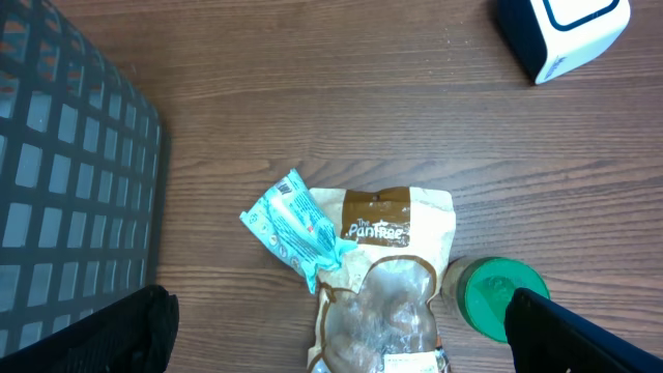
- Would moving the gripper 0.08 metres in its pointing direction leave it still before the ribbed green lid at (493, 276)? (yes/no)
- Yes
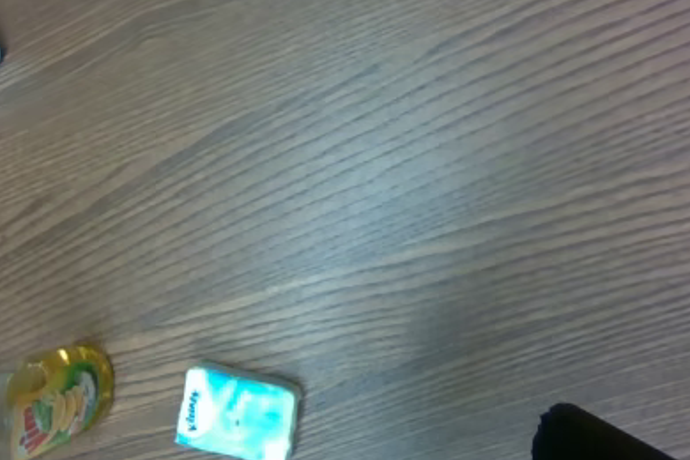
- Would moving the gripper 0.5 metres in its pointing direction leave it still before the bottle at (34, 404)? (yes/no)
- No
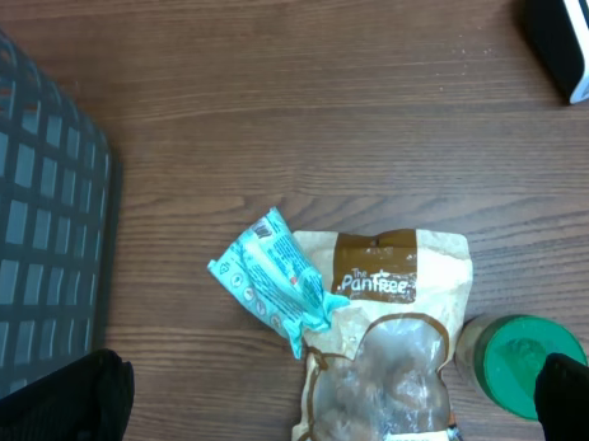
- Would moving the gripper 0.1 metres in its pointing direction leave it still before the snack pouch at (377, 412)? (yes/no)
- Yes
